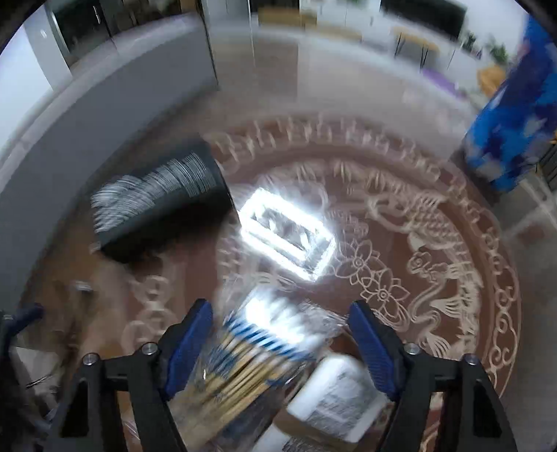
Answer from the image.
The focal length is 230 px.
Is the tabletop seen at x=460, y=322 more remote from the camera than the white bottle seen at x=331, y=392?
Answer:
Yes
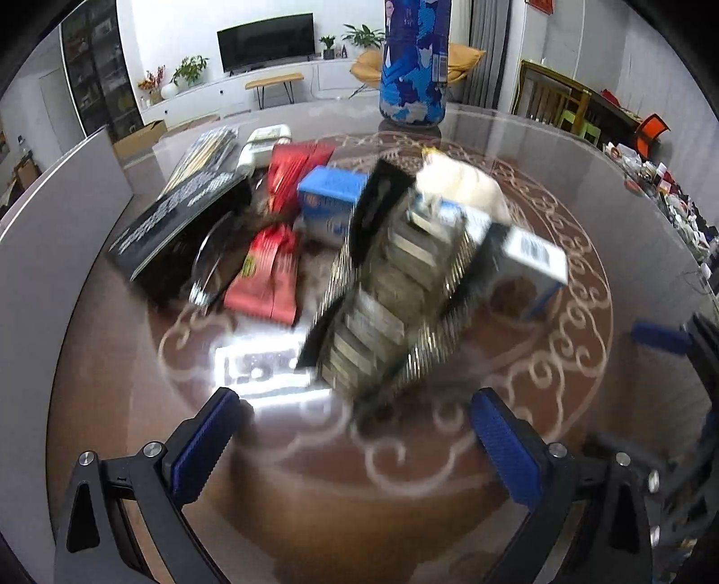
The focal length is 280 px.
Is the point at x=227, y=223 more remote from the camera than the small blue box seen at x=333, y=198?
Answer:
Yes
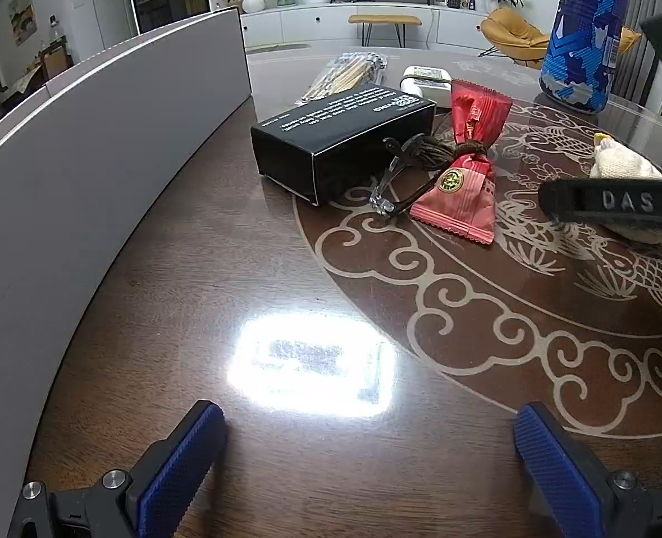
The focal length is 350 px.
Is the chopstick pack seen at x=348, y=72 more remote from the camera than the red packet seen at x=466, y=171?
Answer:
Yes
